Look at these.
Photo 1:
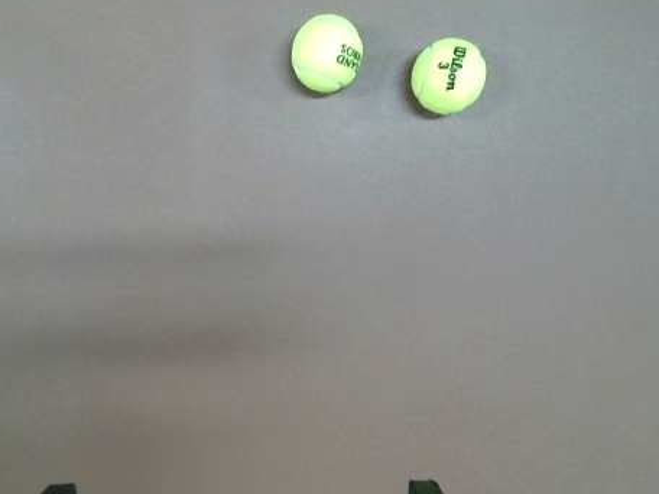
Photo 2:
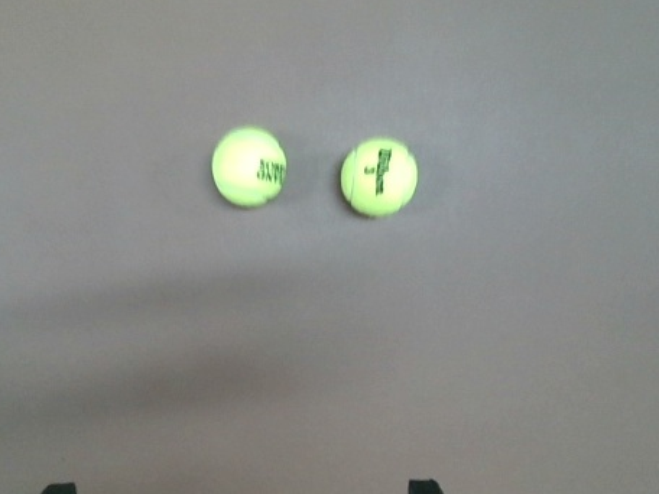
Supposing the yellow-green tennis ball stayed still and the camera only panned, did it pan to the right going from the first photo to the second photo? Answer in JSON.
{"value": "yes"}
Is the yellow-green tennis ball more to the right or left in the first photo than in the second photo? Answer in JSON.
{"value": "right"}
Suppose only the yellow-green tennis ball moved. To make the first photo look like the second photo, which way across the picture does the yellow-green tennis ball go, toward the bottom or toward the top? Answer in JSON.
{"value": "toward the bottom"}
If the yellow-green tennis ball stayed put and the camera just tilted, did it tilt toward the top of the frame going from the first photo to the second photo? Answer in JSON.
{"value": "yes"}
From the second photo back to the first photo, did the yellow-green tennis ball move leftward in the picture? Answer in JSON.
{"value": "no"}
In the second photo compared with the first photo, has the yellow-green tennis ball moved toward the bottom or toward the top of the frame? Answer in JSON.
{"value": "toward the bottom"}
